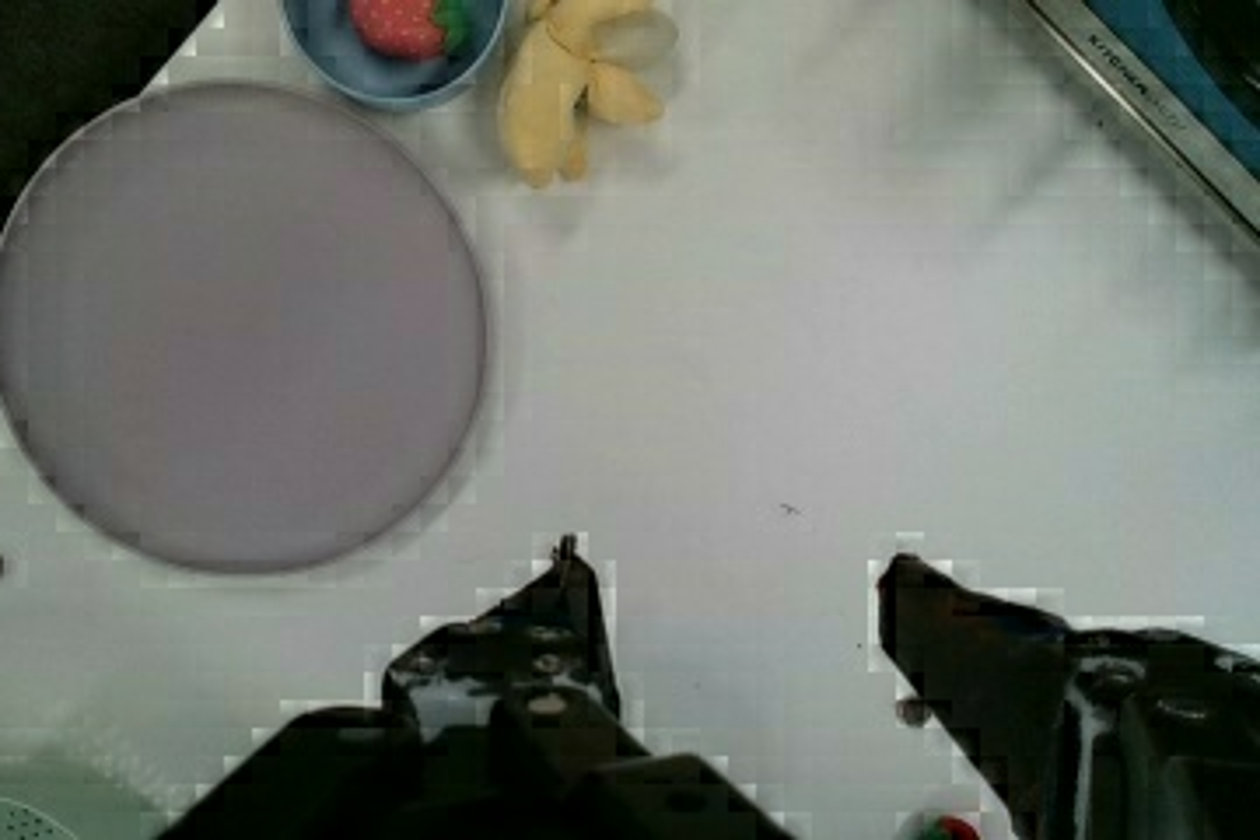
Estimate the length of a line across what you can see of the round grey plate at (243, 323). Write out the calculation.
Real span ≈ 23.7 cm
Edge pixels: (239, 85), (239, 572)
Span in the image = 572 − 85 = 487 px
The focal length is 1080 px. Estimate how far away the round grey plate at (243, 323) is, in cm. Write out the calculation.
Distance from the camera = focal length × real span / span in the image = 1080 × 23.7 / 487 = 52.6 cm
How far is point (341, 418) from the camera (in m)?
0.540
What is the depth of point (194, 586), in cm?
55.0
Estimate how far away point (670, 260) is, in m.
0.551
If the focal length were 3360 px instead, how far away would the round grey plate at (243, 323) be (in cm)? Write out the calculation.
Distance from the camera = focal length × real span / span in the image = 3360 × 23.7 / 487 = 163.5 cm
